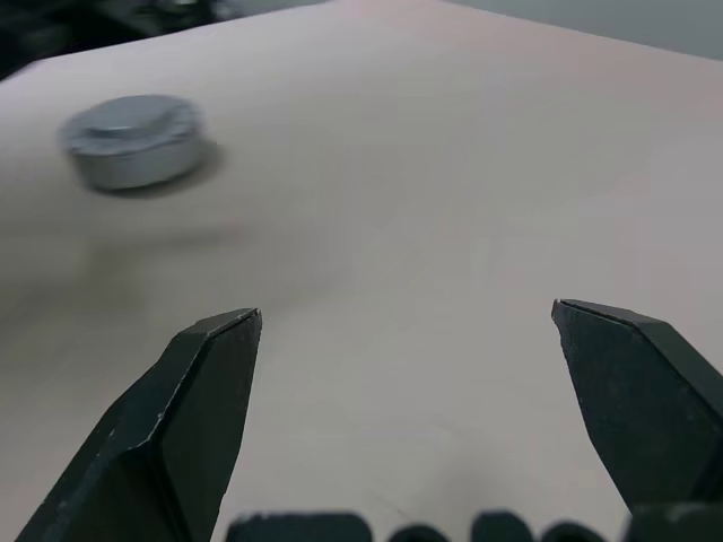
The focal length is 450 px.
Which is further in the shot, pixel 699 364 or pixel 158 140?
pixel 158 140

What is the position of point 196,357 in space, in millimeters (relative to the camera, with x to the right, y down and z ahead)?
(-26, 14, 71)

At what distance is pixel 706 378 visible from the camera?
6.5cm

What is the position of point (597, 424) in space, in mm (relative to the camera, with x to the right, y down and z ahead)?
(46, 29, 84)

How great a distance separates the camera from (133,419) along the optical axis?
0.06 meters

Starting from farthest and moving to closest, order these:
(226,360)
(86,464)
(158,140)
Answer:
(158,140), (226,360), (86,464)

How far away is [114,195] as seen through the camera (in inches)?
11.67

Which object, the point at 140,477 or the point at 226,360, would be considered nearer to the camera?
the point at 140,477

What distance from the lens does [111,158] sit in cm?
28.6

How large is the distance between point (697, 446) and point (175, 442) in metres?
0.07

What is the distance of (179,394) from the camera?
0.07 m

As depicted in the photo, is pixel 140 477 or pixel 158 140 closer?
pixel 140 477

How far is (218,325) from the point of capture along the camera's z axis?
0.08 metres

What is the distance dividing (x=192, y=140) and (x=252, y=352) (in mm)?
256

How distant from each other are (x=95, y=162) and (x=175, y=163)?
0.05 meters

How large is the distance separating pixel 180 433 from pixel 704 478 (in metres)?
0.07

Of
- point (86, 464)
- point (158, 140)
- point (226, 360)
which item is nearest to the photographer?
point (86, 464)

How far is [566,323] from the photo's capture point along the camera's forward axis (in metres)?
0.10

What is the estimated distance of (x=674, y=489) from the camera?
0.07 meters

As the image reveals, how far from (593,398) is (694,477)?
24 mm

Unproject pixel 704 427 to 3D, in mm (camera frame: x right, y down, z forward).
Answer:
(48, 22, 62)

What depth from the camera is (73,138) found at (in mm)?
300

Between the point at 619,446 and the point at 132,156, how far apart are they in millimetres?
303
